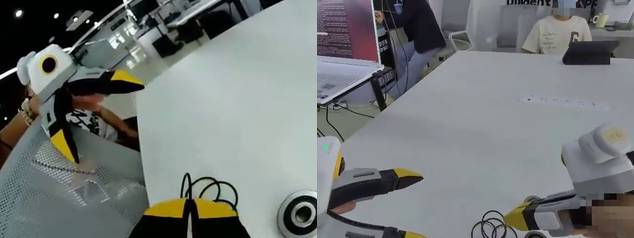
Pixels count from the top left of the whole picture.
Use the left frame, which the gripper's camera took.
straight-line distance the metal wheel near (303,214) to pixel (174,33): 3952 mm
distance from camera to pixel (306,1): 323 mm
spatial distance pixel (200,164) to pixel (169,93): 227 mm
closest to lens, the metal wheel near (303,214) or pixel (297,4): the metal wheel near (303,214)
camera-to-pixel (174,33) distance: 3490 mm
